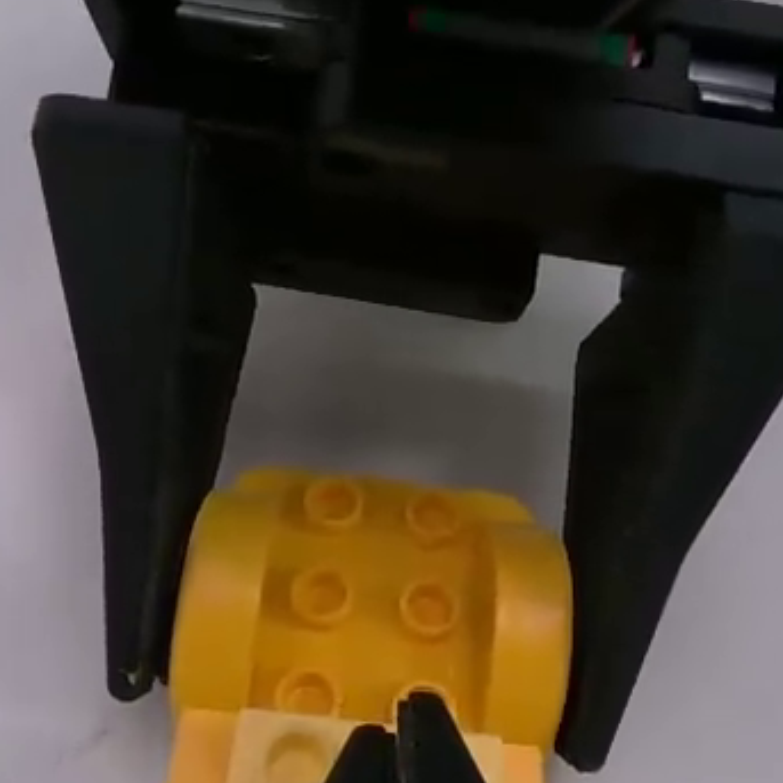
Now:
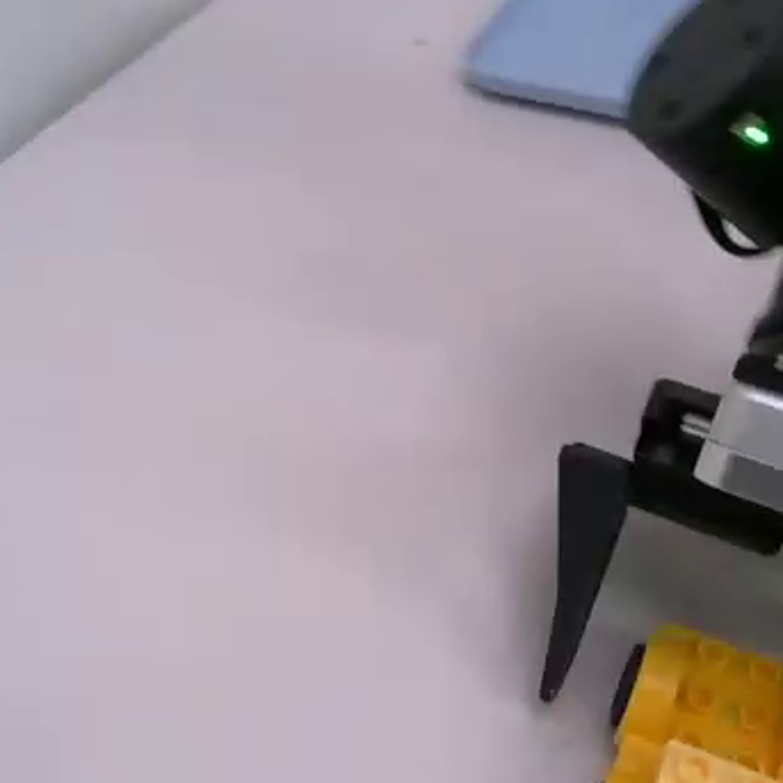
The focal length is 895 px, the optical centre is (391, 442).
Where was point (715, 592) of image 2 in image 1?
[354, 399]
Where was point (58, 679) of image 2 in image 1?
out of view
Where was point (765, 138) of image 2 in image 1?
moved
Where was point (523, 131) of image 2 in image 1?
out of view
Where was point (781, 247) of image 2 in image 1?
moved
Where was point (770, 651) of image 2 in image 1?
[453, 476]
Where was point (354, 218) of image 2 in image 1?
out of view
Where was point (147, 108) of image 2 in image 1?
out of view
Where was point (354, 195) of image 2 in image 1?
out of view
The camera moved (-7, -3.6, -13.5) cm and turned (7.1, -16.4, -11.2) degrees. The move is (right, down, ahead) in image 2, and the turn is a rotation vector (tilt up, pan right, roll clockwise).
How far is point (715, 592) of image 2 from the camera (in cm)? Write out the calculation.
In image 1: (354, 399)
Lens distortion: small
Without the rotation = (354, 399) rotated by (-7.1, 16.4, 11.2) degrees = (612, 530)
Disparity in x = 612 − 715 = -103 px
Pixels from centre = 612 − 391 = 221 px
Depth = (focal length × move right − pixels from centre × move ahead) / disparity = (895 × (-7) − 221 × (-13.5)) / (-103) = (-6265 − (-2983.5)) / (-103) = -3281.5 / (-103) = 31.9 cm
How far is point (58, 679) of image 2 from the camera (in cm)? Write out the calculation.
In image 1: out of view, so can't triangulate
Depth by eye ≈ 29.0 cm
